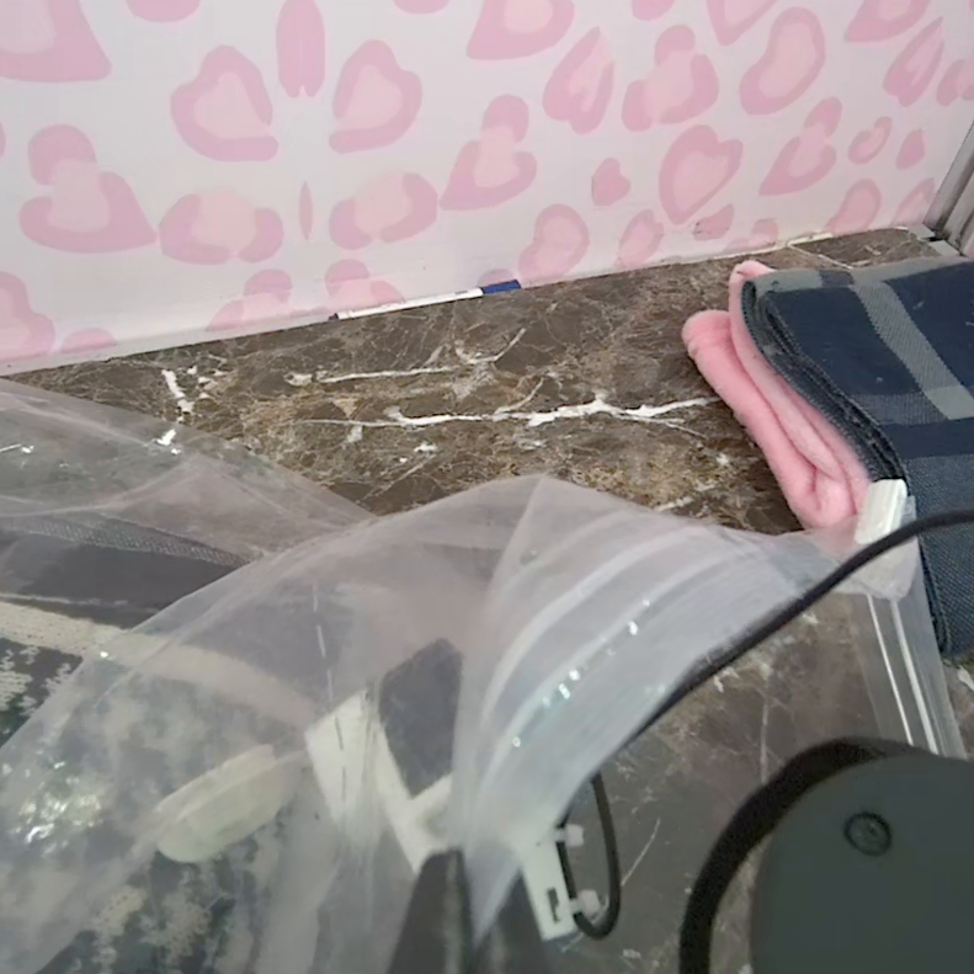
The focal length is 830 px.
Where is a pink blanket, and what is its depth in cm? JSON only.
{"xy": [821, 478], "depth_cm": 45.6}
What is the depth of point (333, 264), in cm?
56.2
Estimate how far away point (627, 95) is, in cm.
57.0
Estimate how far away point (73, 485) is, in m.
0.429
